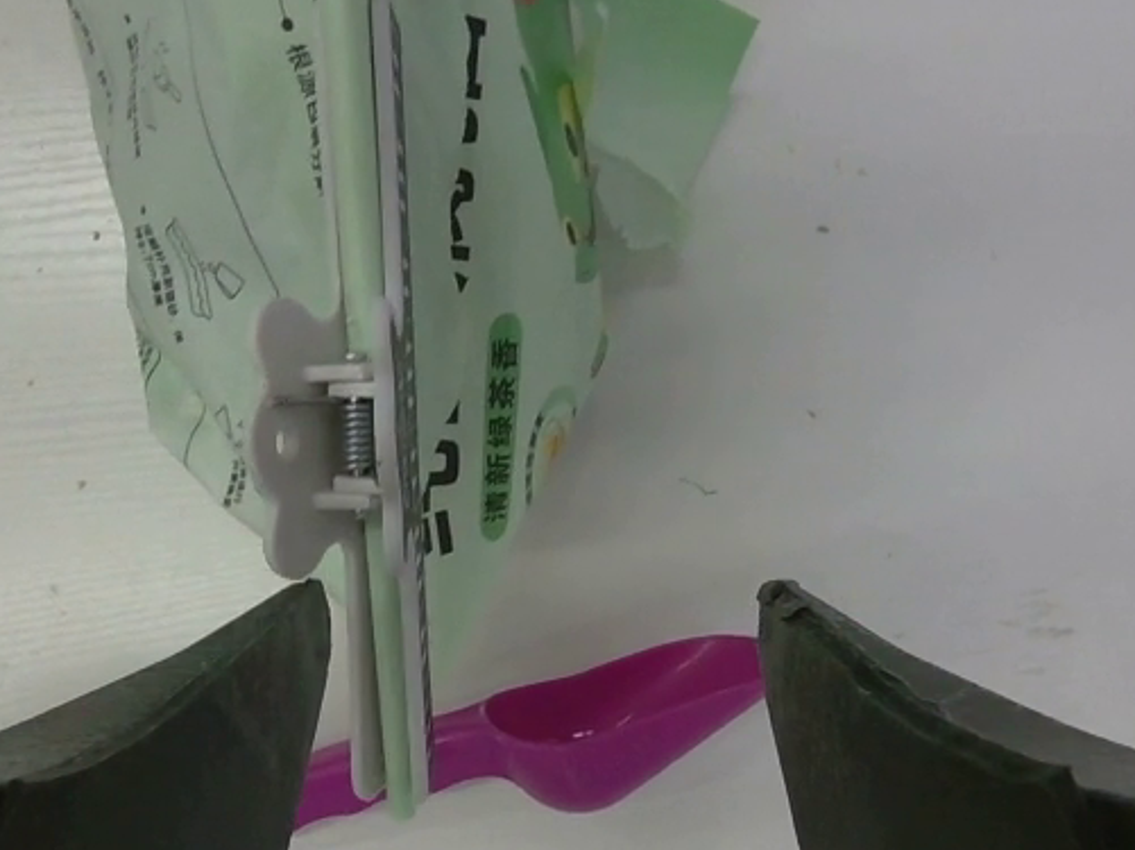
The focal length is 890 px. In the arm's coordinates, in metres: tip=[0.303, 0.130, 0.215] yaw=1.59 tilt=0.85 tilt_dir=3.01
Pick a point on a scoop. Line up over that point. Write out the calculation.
Scoop: at (581, 737)
Where the gripper would land: (492, 552)
Offset right in the picture ≈ 0.039 m
Offset up in the picture ≈ -0.075 m
Picture right, in the arm's axes = (cos(yaw), sin(yaw)) = (cos(1.59), sin(1.59)) = (-0.019, 1.000)
Picture up, in the arm's axes = (-sin(yaw), cos(yaw)) = (-1.000, -0.019)
Move = offset right × picture right + offset up × picture up = 0.039 × (-0.019, 1.000) + (-0.075) × (-1.000, -0.019) = (0.074, 0.040) m
Goal = tip + move = (0.303, 0.130) + (0.074, 0.040) = (0.377, 0.170) m
Length of the move = √(0.074² + 0.040²) = 0.084 m
Lined up to begin with (within 0.02 m)? 0.084 ≥ 0.02, so no
